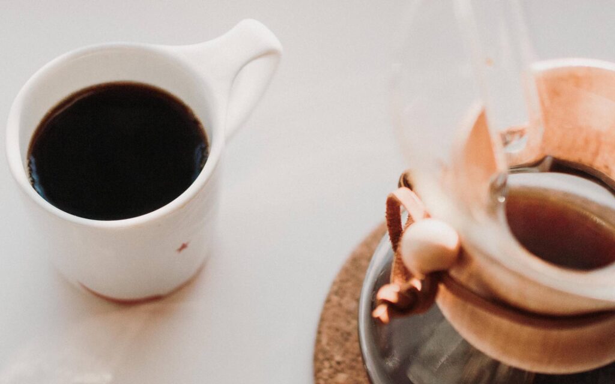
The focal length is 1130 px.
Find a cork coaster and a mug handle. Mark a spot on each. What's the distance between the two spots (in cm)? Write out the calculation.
Cork coaster: pixel (344, 320), depth ≈ 49.3 cm
Mug handle: pixel (239, 67), depth ≈ 45.2 cm
Difference across the image ≈ 11.4 cm
Depth difference = 49.3 - 45.2 = 4.1 cm
Distance = √(difference across the image² + depth difference²) = √(11.4² + 4.1²) = 12.1 cm
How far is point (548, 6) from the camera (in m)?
0.56
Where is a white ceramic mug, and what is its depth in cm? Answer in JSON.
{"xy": [185, 216], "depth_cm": 43.6}
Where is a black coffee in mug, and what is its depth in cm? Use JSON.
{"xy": [116, 151], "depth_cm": 47.4}
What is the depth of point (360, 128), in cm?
54.0
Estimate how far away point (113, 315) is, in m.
0.49
